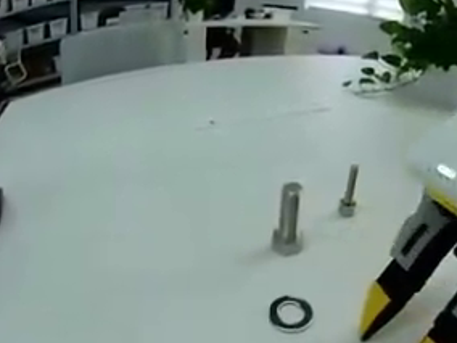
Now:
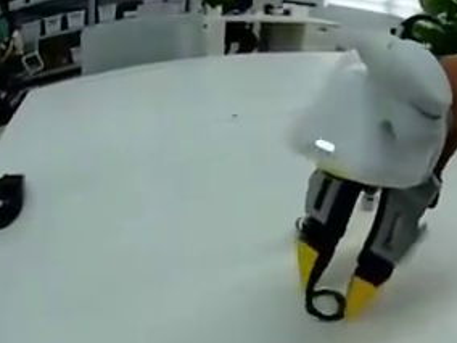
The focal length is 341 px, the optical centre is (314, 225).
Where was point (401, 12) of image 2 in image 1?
[382, 12]
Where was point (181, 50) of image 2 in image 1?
[162, 57]
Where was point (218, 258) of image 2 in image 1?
[201, 268]
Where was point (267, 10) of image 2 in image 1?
[249, 14]
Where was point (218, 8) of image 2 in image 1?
[199, 14]
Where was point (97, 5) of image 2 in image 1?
[79, 13]
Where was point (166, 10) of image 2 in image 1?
[148, 16]
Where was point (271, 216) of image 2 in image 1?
[254, 223]
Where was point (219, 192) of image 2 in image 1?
[202, 200]
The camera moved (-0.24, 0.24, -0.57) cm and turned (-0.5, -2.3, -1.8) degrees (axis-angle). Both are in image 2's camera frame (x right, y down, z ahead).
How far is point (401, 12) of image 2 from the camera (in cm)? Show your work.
Same point in image 1: (382, 12)
Lens distortion: too large to triangulate
Depth ~ 292.8 cm
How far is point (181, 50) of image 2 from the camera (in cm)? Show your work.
Same point in image 1: (162, 57)
Lens distortion: too large to triangulate
Depth ~ 96.3 cm
